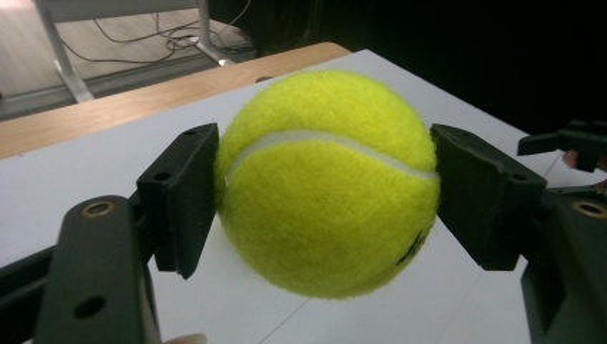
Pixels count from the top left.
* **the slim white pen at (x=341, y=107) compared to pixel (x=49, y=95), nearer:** Slim white pen not visible
* **pixel (x=225, y=152) depth value:** 0.093 m
* **measured depth of pixel (x=165, y=27):** 2.198 m
